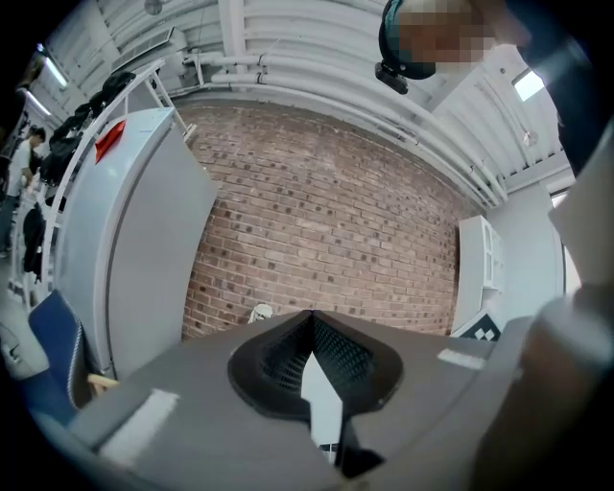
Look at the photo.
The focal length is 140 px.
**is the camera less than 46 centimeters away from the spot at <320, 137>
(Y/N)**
N.

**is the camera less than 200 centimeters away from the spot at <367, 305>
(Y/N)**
Y.

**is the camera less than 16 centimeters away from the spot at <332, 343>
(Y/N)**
Y.

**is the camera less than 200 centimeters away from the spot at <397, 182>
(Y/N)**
Y.

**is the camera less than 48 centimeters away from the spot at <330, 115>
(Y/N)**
N.

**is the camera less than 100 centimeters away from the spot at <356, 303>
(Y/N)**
Y.

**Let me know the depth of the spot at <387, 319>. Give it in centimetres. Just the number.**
84.6

